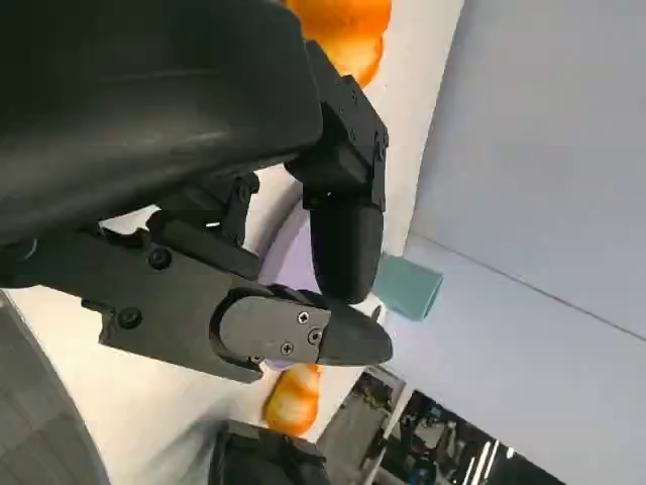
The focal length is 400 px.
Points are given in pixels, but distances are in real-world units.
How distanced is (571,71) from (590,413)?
51.6cm

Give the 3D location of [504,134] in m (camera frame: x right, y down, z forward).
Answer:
(0.226, -0.141, 0.509)

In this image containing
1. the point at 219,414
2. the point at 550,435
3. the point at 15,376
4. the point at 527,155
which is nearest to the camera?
the point at 219,414

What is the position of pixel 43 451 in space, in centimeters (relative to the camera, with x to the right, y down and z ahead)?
(-76.0, 55.5, 105.0)

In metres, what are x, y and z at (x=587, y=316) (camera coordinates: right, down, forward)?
(0.364, 0.102, 0.552)

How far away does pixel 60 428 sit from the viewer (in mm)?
1068

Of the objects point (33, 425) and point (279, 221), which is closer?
point (279, 221)

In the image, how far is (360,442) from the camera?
8.865 ft

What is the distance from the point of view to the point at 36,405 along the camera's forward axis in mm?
986

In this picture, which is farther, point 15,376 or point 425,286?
point 15,376

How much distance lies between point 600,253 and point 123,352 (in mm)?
548

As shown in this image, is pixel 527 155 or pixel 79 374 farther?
pixel 527 155

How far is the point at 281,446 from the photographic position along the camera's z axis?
0.355 metres

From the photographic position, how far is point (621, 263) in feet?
1.637

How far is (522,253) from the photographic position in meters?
0.568

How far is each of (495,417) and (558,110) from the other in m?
0.563

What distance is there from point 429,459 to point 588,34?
9.030ft

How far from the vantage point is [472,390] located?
2.438ft

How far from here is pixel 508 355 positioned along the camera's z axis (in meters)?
0.660

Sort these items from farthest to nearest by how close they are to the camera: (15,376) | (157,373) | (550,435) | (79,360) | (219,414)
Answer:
(15,376), (550,435), (219,414), (157,373), (79,360)

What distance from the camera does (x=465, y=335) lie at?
693mm

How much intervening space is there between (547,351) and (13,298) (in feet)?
2.193

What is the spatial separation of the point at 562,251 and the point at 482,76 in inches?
10.05
